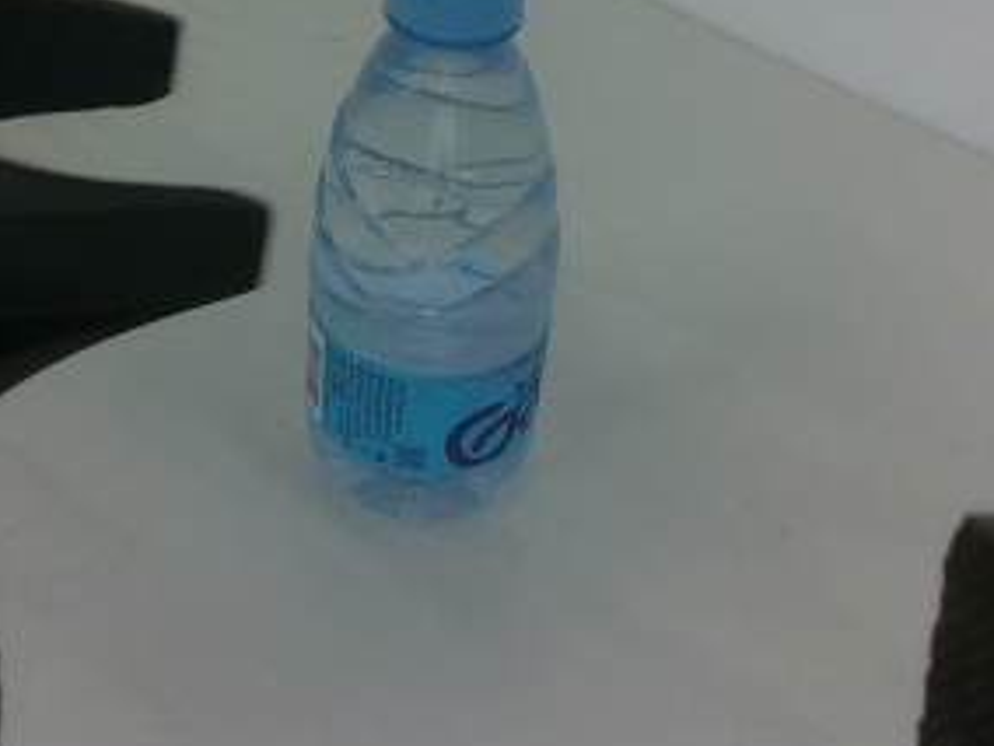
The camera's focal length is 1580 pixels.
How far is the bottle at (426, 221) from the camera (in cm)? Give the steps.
Real size ≈ 5.9 cm
Edges: (318, 210), (558, 235)
Apparent size = √((558 - 318)² + (235 - 210)²) = 241 px
Depth = focal length × real size / apparent size = 1580 × 5.9 / 241 = 38.7 cm
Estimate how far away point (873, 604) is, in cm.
42.0
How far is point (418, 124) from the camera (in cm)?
36.4
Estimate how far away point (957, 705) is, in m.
0.113
